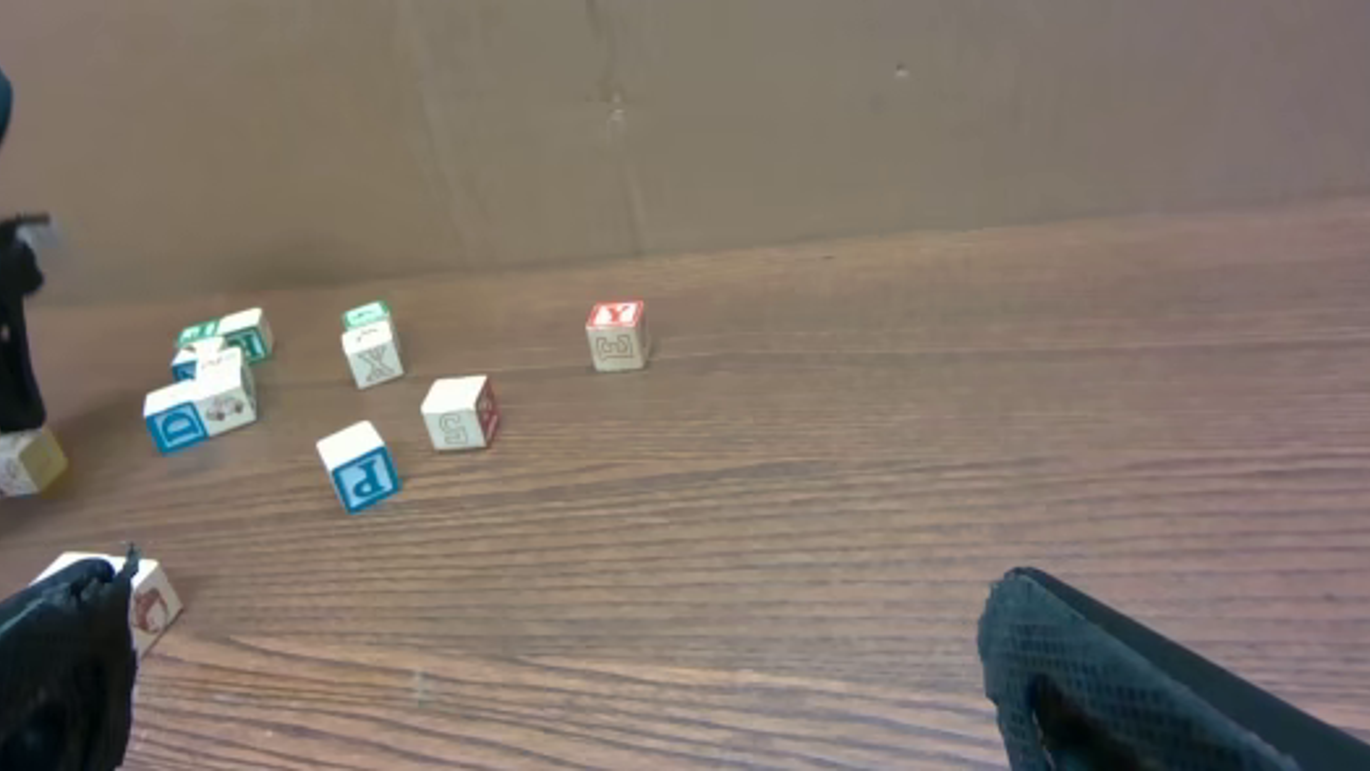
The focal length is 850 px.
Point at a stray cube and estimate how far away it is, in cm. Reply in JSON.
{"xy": [356, 458], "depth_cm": 42.8}
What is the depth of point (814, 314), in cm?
51.4
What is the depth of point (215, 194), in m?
0.747
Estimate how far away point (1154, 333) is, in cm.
42.6
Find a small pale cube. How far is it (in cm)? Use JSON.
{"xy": [24, 461], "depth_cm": 50.7}
